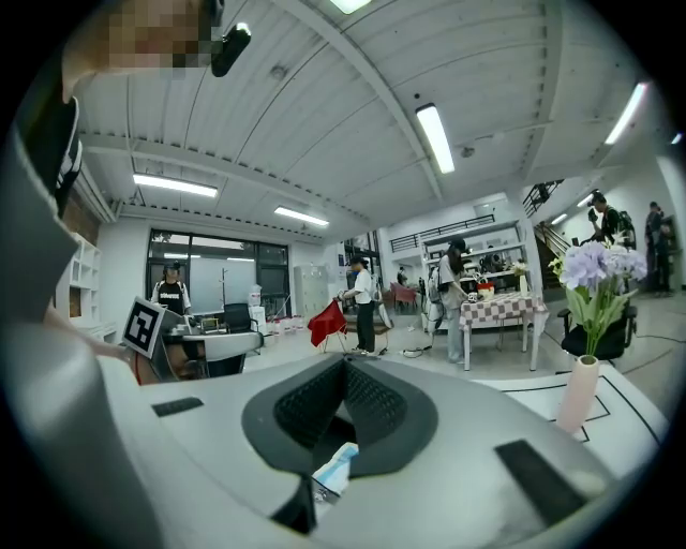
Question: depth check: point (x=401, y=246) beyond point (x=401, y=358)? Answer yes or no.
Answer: Yes

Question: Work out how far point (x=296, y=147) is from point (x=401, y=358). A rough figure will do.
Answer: Approximately 3.3 metres

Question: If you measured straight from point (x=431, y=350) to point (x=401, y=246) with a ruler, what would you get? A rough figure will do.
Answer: Approximately 5.7 metres

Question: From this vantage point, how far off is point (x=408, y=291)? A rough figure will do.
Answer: Approximately 4.5 metres

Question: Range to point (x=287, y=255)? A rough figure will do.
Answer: Approximately 4.8 metres

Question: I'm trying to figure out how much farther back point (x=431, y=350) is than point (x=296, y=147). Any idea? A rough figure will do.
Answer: Approximately 0.4 metres

